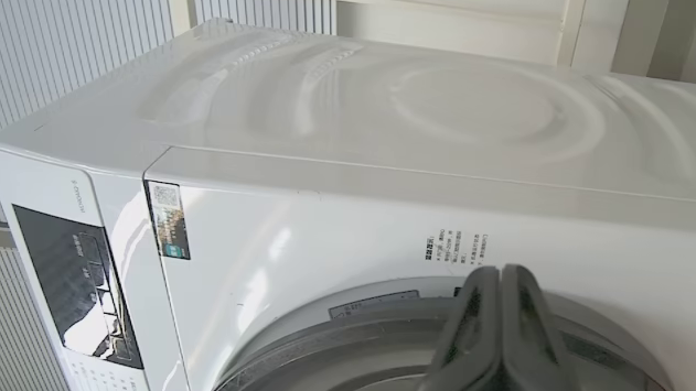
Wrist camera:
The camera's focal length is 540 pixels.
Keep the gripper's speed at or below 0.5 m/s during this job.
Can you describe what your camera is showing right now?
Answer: I see the top and upper front of a white front-loading washing machine, with a dark control panel on the left, a sticker and printed text on its front, and my dark gripper fingers in front of its round door.
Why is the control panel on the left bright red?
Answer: The control panel isn't red; it is dark, nearly black, with light reflecting off it.
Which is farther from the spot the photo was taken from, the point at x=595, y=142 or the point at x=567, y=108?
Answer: The point at x=567, y=108 is further away.
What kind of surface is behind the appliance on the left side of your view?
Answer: It is a pale surface with narrow parallel ridges or stripes.
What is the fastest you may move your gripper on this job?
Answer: I may move it at up to 0.5 m/s.
